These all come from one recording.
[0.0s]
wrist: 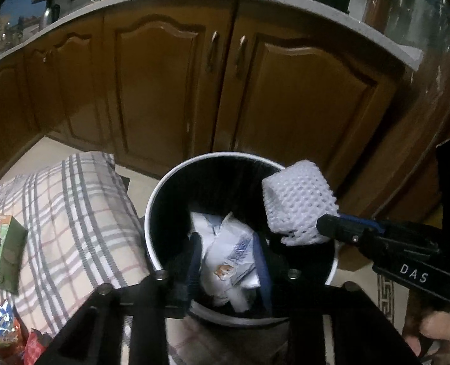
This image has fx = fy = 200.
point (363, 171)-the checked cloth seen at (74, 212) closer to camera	the checked cloth seen at (74, 212)
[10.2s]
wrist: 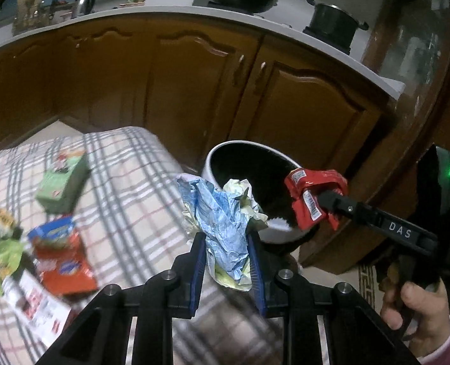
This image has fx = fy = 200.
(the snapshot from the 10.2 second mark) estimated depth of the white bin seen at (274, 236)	9.1 in
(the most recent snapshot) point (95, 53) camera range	27.0 in
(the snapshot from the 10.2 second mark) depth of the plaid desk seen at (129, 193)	8.9 in
